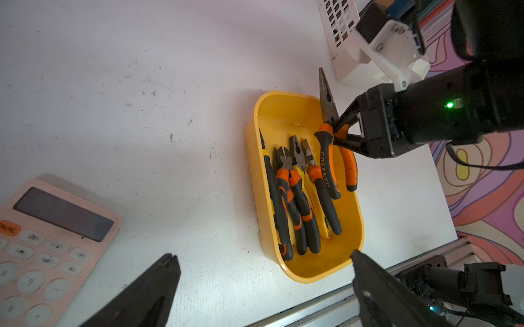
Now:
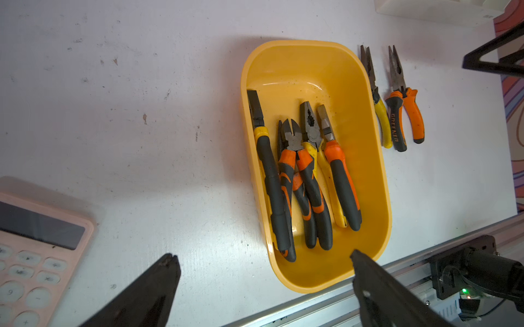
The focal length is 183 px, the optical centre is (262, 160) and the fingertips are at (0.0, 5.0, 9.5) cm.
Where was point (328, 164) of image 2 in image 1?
[312, 184]
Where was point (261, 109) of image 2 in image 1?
[262, 137]
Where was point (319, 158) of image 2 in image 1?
[305, 178]
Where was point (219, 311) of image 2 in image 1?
[222, 317]
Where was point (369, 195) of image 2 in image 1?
[345, 209]
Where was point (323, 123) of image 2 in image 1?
[307, 152]
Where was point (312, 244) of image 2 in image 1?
[304, 250]
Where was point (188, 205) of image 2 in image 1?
[200, 211]
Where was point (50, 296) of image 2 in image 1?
[68, 288]
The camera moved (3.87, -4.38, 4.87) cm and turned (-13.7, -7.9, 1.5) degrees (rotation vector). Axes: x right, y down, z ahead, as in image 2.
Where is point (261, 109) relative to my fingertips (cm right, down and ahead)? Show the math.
Same point in image 1: (262, 137)
Lens distortion: small
Corrected for the turn = (262, 137) rotated by (13.7, 7.9, -1.5) degrees = (287, 89)
Shift in x = 287 - 261 = 26 px
Pixels from centre = 287 - 262 = 25 px
Depth = (focal length * move right - pixels from centre * move ahead) / shift = (183 * 3.87 - 25 * 4.87) / 26 = (708.21 - 121.75) / 26 = 586.46 / 26 = 22.6 cm
Right of the camera ≈ -0.1 cm
Down from the camera ≈ -6.0 cm
Offset = (right, down, depth) - fingertips = (-0.1, -6.0, 22.6) - (0.0, 5.0, 9.5) = (-0.1, -11.0, 13.1) cm
Between the fingers? no
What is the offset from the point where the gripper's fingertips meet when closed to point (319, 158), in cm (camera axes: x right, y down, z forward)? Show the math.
Same point in image 1: (305, 178)
Lens distortion: small
Corrected for the turn = (305, 178) rotated by (13.7, 7.9, -1.5) degrees = (333, 132)
Shift in y = 132 - 158 = -26 px
Pixels from centre = 132 - 160 = -28 px
Depth = (focal length * move down - pixels from centre * move ahead) / shift = (183 * (-4.38) - (-28) * 4.87) / (-26) = (-801.54 - (-136.36)) / (-26) = -665.18 / (-26) = 25.6 cm
Right of the camera = (x - centre x) * depth / focal length = (319 - 262) * 25.6 / 183 = 8.0 cm
Down from the camera = (y - centre y) * depth / focal length = (158 - 160) * 25.6 / 183 = -0.3 cm
Offset = (right, down, depth) - fingertips = (8.0, -0.3, 25.6) - (0.0, 5.0, 9.5) = (8.0, -5.3, 16.1) cm
Between the fingers? no
